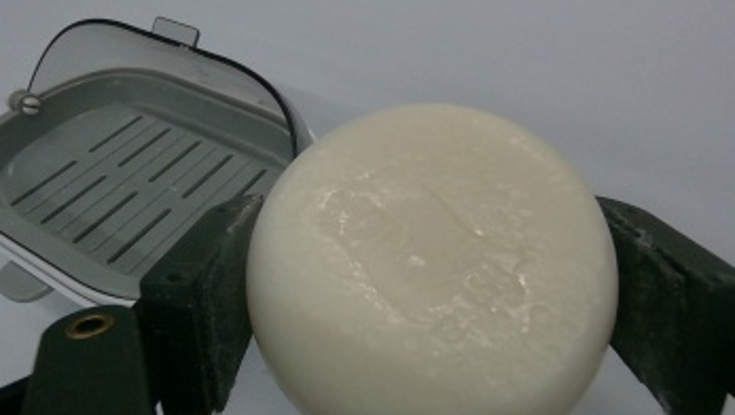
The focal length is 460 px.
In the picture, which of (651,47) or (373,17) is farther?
(373,17)

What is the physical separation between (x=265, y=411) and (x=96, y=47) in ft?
0.496

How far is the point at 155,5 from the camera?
278 millimetres

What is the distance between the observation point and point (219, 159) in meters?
0.175

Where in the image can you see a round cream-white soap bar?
[431,276]

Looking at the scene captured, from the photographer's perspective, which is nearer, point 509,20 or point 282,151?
point 282,151

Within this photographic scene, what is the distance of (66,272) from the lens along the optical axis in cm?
13.6

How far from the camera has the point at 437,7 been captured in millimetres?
235

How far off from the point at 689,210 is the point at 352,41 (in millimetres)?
168

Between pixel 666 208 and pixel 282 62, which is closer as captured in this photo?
pixel 666 208

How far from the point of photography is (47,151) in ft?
0.589

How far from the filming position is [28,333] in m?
0.184

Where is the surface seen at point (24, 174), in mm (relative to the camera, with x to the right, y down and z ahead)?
(-125, -12, 172)

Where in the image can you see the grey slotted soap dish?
(96, 174)

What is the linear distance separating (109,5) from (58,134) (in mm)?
143

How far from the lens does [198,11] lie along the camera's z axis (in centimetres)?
26.7

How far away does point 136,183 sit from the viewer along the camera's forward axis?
0.551 feet

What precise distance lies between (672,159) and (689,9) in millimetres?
86

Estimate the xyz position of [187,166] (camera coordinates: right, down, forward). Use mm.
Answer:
(-67, -15, 173)
